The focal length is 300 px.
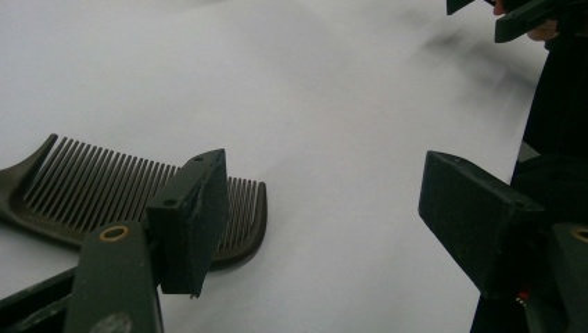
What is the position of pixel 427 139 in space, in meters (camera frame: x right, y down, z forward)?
(0.109, -0.022, 0.244)

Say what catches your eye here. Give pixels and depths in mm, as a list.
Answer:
- comb (85, 189): 135 mm

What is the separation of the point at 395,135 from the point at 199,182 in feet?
0.618

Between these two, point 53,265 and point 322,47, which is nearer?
point 53,265

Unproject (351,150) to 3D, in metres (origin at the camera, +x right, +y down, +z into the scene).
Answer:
(0.040, -0.011, 0.210)

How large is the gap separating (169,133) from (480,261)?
6.16 inches

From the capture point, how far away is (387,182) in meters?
0.205

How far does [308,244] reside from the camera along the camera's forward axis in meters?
0.161

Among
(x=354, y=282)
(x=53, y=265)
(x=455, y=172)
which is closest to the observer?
(x=455, y=172)

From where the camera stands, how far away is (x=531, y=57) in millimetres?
415

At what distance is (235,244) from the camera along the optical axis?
5.65 inches

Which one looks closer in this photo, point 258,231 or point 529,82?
point 258,231

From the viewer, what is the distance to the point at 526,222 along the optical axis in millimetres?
68

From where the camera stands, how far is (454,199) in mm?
87

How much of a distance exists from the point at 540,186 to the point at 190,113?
0.271 meters

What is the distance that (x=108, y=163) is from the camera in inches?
5.79

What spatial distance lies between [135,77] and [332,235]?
152 millimetres

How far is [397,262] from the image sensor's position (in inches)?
6.81
